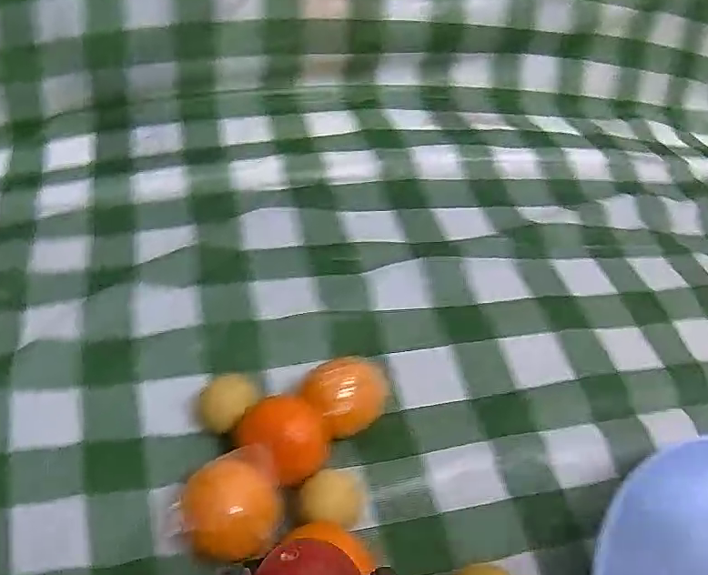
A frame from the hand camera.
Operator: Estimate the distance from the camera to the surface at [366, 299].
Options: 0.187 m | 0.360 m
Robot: 0.360 m
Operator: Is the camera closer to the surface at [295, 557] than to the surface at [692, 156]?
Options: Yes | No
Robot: Yes
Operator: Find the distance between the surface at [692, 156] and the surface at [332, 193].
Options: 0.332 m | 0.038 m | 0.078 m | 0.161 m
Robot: 0.332 m
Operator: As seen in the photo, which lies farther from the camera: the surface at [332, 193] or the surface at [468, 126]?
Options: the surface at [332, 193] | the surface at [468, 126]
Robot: the surface at [468, 126]
